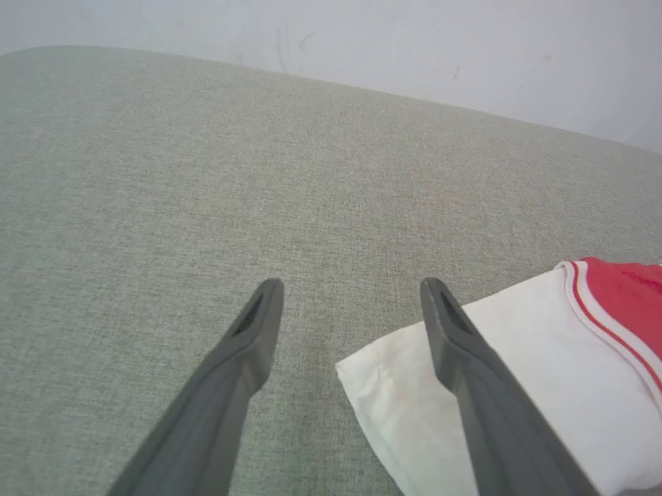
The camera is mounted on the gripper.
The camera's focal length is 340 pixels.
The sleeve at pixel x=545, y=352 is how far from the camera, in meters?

About 0.140 m

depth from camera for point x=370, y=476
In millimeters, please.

About 122 mm

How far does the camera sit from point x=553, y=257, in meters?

About 0.195 m

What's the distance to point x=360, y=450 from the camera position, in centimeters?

About 12.6 cm

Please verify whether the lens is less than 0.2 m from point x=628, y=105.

Nope

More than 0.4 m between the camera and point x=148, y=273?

Nope

